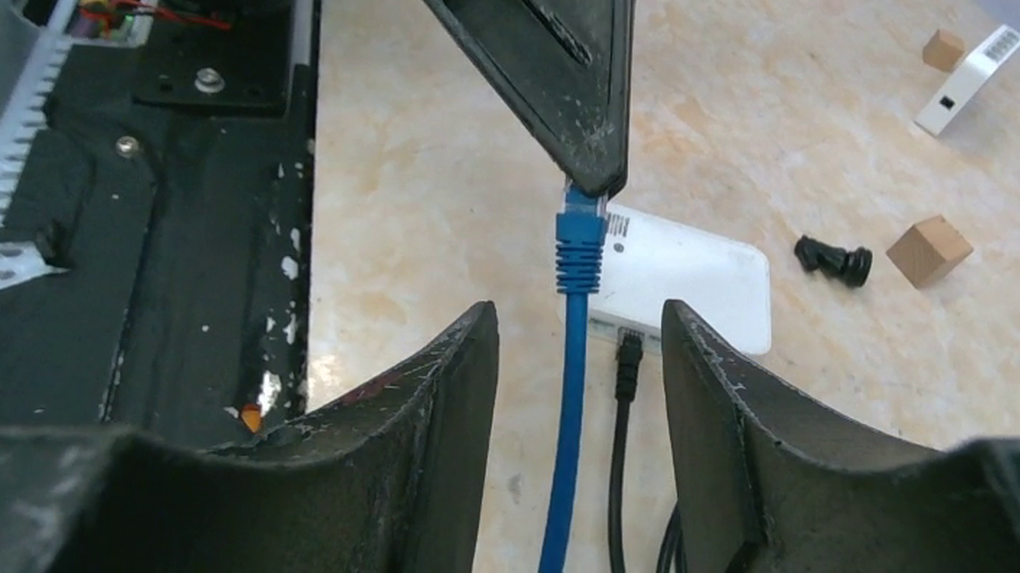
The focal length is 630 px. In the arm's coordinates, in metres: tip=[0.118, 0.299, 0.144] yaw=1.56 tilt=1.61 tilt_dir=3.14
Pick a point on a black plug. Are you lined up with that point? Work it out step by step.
Black plug: at (847, 265)
Going straight down, the gripper lands at: (492, 506)
Error right in the image: about 0.187 m
Error up in the image: about 0.144 m
Image right, in the arm's axes = (cos(yaw), sin(yaw)) = (cos(1.56), sin(1.56)) = (0.011, 1.000)
Image up, in the arm's axes = (-sin(yaw), cos(yaw)) = (-1.000, 0.011)
Move = error right * image right + error up * image up = 0.187 * (0.011, 1.000) + 0.144 * (-1.000, 0.011) = (-0.142, 0.189) m
New position = tip + move = (0.118, 0.299) + (-0.142, 0.189) = (-0.024, 0.488) m
Length of the move = sqrt((-0.142)^2 + 0.189^2) = 0.236 m
Lined up (within 0.02 m)? 0.236 >= 0.02, so no
